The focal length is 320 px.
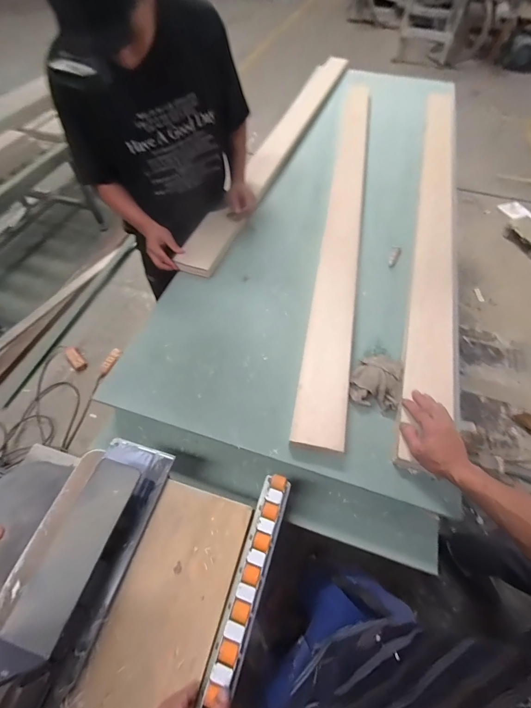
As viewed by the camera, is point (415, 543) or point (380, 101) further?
point (380, 101)

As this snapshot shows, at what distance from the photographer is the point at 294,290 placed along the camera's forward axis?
35.79 inches

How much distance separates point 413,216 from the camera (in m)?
1.01

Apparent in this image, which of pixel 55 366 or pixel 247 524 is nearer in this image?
pixel 247 524

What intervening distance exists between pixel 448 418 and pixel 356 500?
26.2 centimetres

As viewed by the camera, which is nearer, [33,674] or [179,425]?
[33,674]

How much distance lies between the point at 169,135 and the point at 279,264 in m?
0.45

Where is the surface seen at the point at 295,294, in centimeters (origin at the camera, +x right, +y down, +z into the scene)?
(8.5, -16.8, 90.2)

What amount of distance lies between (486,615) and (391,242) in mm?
1371

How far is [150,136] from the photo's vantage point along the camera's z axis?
0.84 metres

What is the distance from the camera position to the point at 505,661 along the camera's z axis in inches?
10.06

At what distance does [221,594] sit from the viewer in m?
0.51

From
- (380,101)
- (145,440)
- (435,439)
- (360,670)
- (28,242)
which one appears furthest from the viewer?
(28,242)

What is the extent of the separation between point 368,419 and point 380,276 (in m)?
0.46

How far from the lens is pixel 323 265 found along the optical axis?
35.72 inches

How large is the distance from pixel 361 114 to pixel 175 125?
3.959ft

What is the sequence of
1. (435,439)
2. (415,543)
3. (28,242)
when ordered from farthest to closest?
(28,242) > (415,543) > (435,439)

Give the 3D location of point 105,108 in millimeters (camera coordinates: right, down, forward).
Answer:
(-388, -595, 774)

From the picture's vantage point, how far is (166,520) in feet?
1.87

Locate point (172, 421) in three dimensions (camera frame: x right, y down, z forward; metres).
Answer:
(-0.202, 0.146, 0.692)

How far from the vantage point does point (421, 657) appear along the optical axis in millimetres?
337

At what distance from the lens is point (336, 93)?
68.04 inches

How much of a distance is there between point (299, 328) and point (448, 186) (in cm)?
82.0
